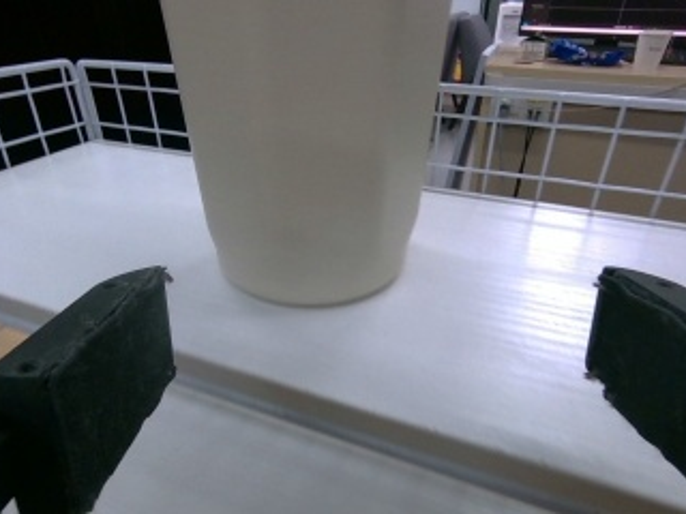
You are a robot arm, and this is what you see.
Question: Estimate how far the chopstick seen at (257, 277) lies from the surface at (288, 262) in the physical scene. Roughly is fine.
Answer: I don't see a chopstick.

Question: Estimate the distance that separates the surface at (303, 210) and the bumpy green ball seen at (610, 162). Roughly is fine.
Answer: There isn't a bumpy green ball in this view.

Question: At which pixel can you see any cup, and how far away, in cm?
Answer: (309, 138), 16 centimetres

